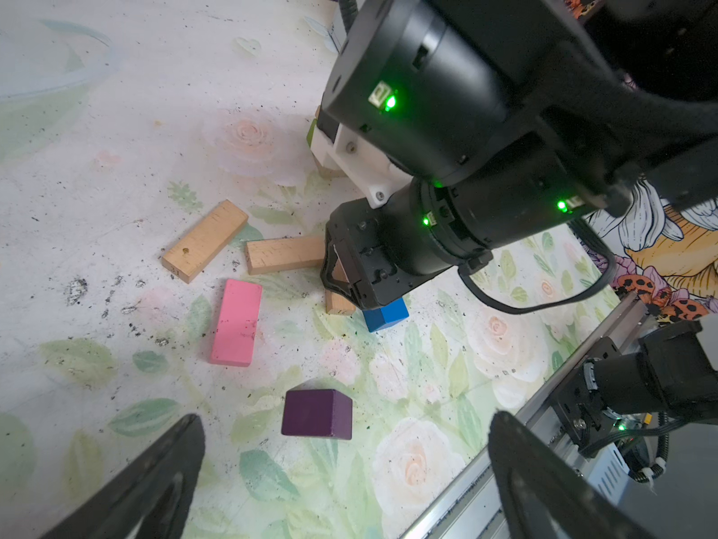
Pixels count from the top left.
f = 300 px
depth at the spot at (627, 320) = 0.55 m
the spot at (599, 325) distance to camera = 0.50 m
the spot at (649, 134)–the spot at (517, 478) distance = 0.10 m
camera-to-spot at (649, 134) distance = 0.09 m
